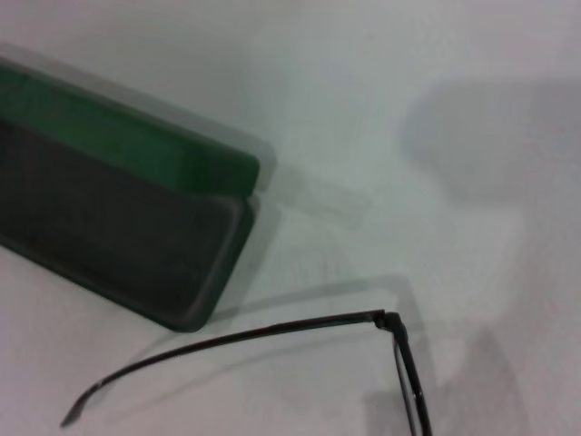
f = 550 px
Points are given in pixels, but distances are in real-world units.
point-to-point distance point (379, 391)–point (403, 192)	3.5 inches
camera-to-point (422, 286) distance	9.6 inches
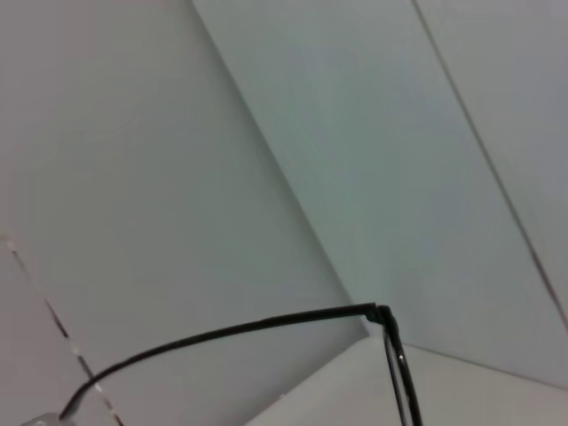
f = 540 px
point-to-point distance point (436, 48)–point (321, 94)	8.0 inches
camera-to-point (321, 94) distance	25.2 inches
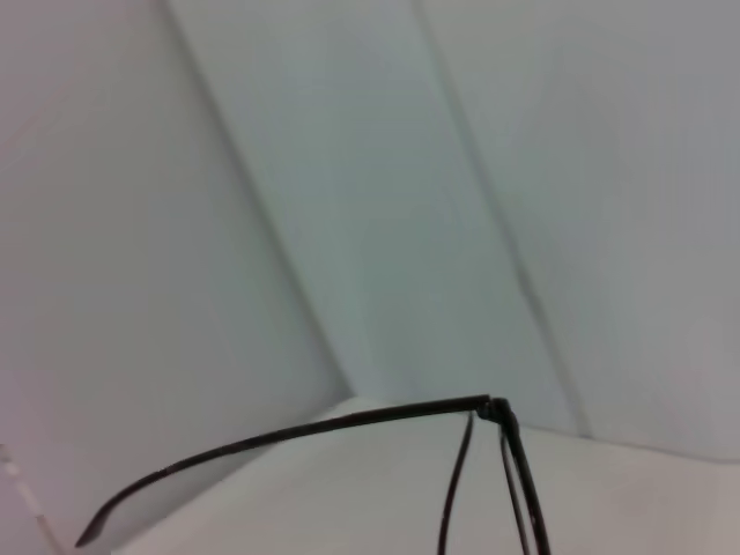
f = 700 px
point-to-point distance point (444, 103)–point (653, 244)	7.6 inches
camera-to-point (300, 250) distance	34.0 inches
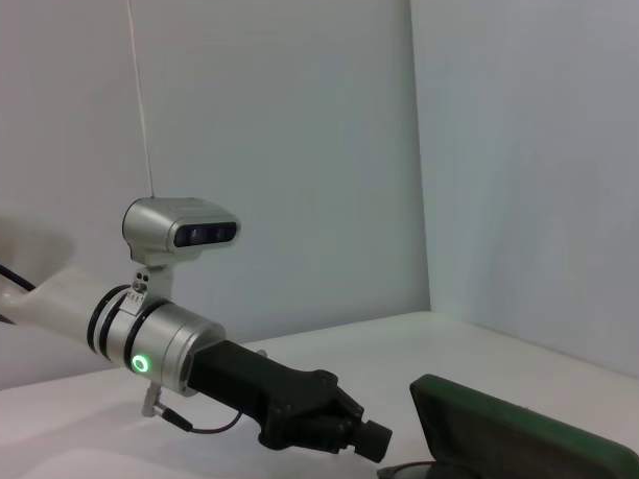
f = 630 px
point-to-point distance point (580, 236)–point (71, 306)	19.2 inches
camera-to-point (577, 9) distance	24.2 inches
